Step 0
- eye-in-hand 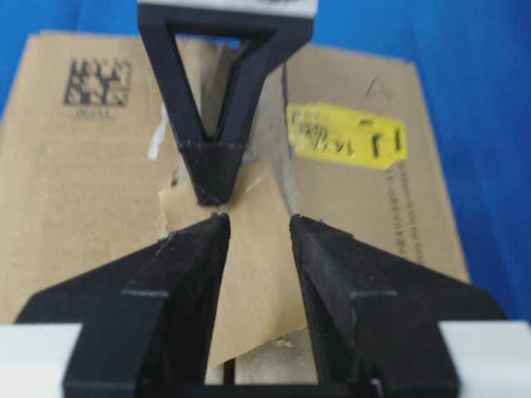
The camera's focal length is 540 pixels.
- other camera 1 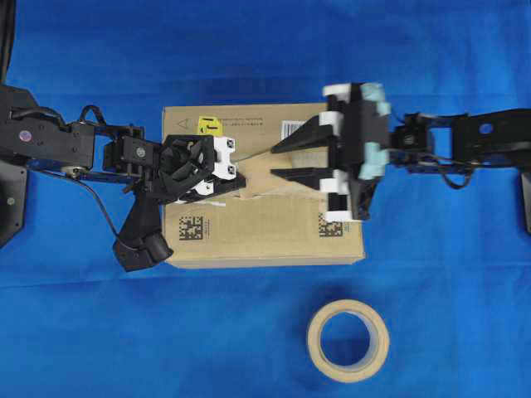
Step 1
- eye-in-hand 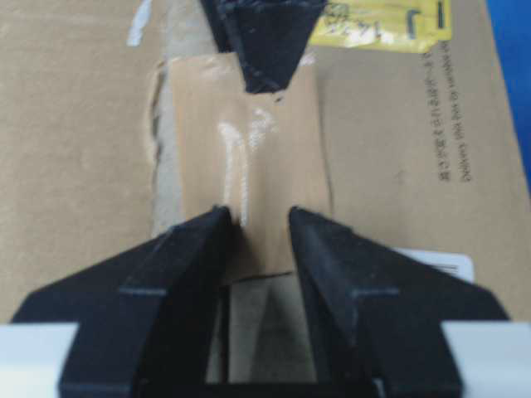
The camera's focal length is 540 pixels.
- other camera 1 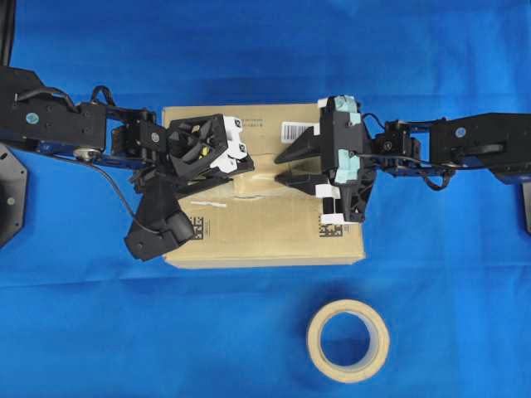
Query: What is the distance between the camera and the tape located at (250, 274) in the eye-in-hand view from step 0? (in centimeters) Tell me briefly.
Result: Somewhere near 21.1 centimetres.
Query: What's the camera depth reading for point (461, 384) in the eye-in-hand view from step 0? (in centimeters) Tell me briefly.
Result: About 7.8 centimetres from the camera.
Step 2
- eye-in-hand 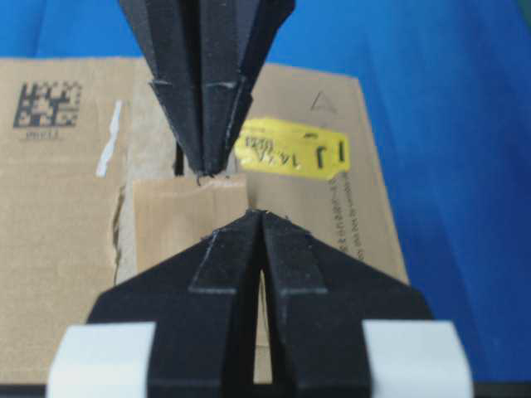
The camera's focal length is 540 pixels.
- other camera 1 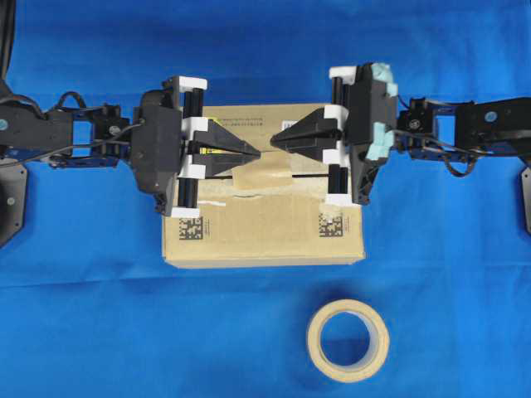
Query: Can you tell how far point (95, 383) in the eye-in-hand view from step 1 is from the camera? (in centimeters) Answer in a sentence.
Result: Its depth is about 8.0 centimetres.
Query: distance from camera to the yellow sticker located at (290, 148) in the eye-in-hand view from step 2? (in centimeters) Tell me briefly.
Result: Approximately 28.0 centimetres.
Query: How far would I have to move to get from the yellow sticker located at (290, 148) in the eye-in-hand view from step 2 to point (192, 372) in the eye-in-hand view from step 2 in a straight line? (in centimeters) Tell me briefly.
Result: Approximately 21.2 centimetres.
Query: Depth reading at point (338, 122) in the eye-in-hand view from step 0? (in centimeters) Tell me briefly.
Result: Maybe 27.3 centimetres.
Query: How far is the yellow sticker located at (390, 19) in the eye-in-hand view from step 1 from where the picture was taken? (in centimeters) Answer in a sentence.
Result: It's 21.3 centimetres away.
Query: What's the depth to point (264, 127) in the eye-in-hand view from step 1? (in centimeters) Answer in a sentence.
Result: It's about 18.3 centimetres away.
